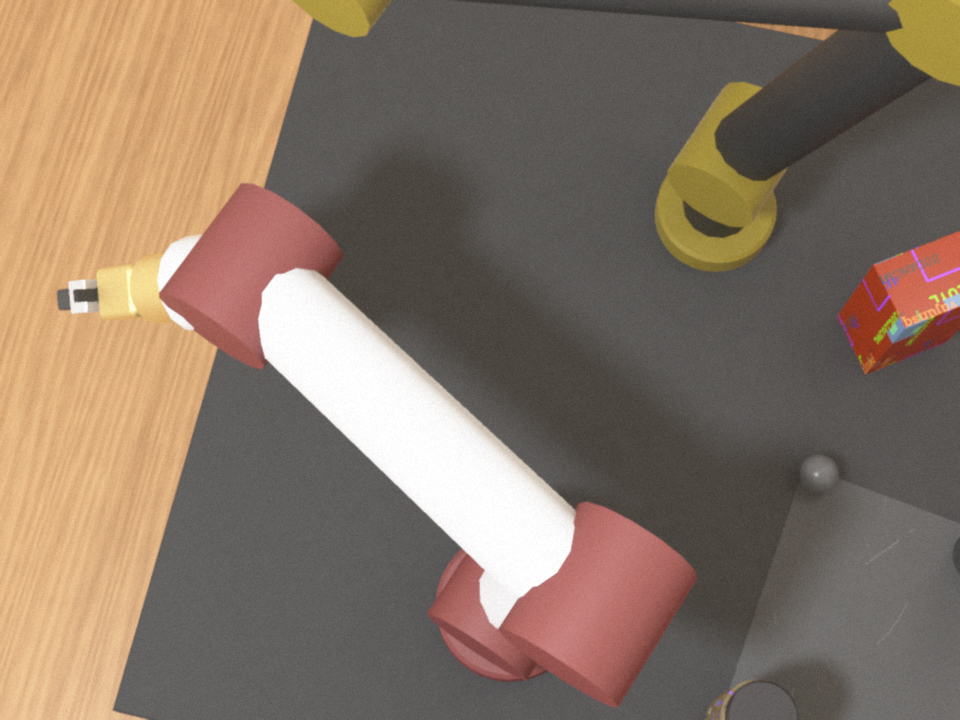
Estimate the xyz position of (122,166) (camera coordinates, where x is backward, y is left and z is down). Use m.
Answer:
(-2.511, 0.562, -0.304)

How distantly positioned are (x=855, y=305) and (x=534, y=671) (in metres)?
0.477

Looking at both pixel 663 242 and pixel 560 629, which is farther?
pixel 663 242

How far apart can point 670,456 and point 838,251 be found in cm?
28.4

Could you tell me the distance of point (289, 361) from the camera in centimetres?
129.3

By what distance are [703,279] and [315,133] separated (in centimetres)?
43.8

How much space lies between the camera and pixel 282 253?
130.5 cm

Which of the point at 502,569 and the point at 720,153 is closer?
the point at 502,569

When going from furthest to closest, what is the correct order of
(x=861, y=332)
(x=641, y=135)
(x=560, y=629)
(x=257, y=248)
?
(x=641, y=135) > (x=861, y=332) > (x=257, y=248) > (x=560, y=629)

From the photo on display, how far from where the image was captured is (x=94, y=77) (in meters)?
2.555

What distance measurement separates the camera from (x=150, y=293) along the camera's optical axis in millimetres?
1378

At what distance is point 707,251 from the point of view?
63.92 inches

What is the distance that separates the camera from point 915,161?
1690 mm

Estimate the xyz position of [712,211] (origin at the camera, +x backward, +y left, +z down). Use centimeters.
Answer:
(-152.9, -22.2, -14.2)

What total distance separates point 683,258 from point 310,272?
477mm

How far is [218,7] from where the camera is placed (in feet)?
8.499

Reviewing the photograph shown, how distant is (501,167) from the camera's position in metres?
1.687

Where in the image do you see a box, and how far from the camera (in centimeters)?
(905, 304), 147.9 centimeters
